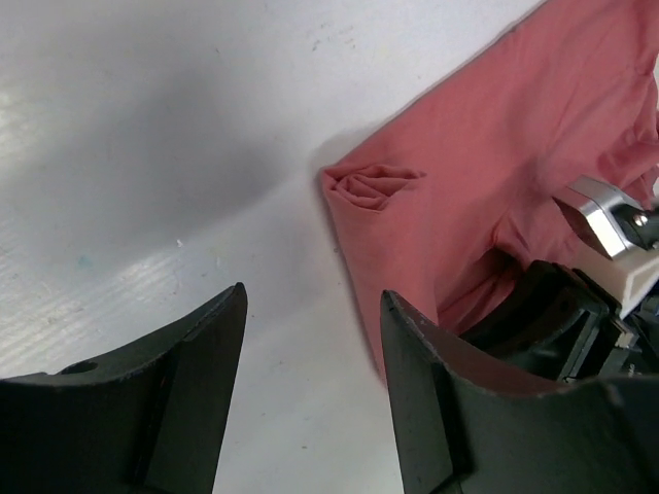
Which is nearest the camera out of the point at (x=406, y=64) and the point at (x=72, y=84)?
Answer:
the point at (x=72, y=84)
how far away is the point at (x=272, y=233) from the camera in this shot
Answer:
about 216 millimetres
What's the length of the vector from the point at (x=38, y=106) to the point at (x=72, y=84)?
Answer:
about 14 millimetres
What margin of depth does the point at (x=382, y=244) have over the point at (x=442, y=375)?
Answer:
about 143 millimetres
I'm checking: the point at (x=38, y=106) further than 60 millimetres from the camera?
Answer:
yes
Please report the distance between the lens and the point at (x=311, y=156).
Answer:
about 215 millimetres
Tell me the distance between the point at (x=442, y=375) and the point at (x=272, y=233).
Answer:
about 154 millimetres
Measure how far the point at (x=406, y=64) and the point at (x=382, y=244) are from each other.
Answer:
about 105 millimetres
